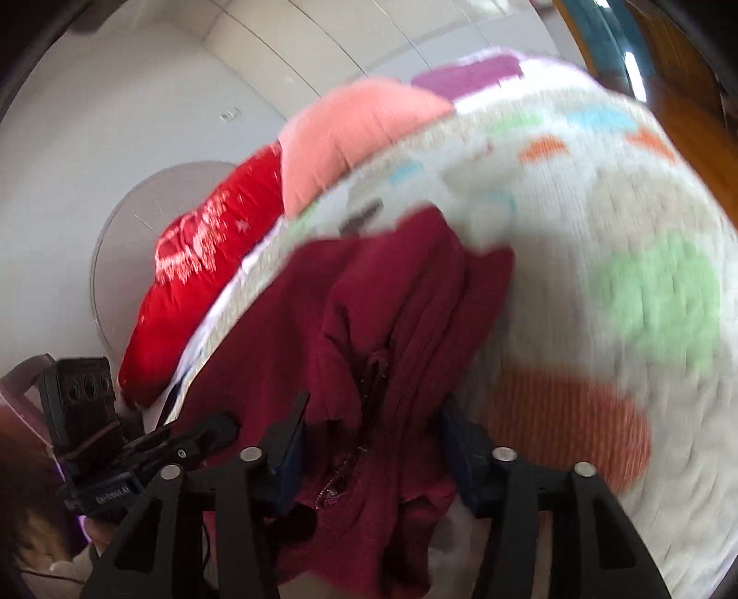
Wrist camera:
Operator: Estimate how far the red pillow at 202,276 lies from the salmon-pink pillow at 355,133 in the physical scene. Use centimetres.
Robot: 47.7 centimetres
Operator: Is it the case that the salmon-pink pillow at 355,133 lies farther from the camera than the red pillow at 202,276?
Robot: no
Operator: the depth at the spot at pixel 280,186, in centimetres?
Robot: 68.1 centimetres
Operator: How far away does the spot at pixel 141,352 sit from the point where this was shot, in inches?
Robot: 21.8 inches
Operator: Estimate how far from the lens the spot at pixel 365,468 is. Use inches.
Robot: 4.0 inches
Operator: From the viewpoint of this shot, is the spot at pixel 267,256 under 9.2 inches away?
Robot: no
